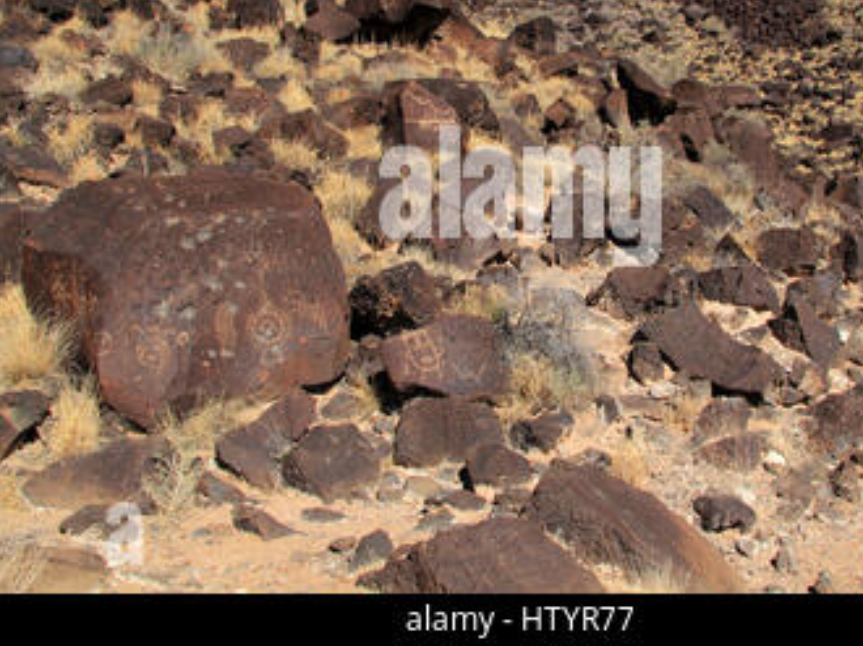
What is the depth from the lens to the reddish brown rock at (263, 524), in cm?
385.7
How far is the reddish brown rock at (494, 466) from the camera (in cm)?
454.7
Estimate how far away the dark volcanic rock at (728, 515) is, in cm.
447.3
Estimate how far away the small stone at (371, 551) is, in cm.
368.2
